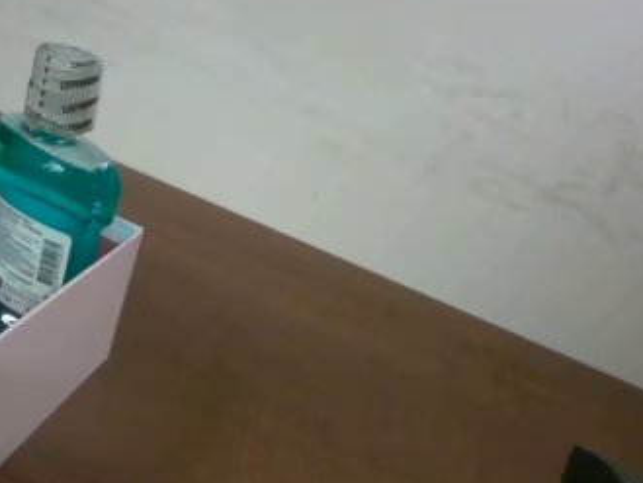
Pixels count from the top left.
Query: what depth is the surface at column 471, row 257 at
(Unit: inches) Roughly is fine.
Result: 25 inches, roughly.
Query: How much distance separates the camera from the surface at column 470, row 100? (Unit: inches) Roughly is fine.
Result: Its depth is about 23 inches.
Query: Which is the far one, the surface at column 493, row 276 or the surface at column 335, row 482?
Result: The surface at column 493, row 276 is further away.
